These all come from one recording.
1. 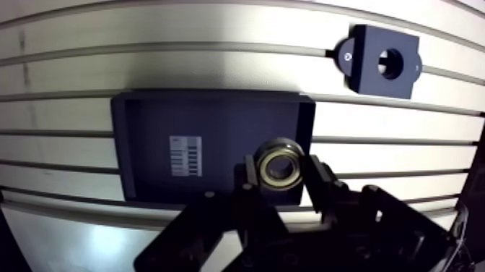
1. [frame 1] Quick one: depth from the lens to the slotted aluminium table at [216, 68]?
28.4 cm
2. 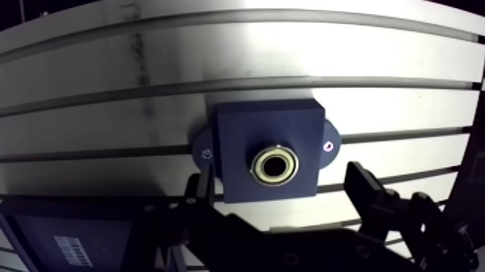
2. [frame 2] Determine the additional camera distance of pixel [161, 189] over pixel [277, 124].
4.9 cm
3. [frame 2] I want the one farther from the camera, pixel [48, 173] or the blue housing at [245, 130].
pixel [48, 173]
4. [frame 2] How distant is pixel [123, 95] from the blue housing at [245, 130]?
10.0 cm
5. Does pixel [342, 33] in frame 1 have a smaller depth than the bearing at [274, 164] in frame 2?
nope
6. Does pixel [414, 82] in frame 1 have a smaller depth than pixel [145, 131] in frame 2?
nope
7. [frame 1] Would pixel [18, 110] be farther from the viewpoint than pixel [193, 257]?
yep
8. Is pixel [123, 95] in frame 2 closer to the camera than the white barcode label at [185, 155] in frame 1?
yep
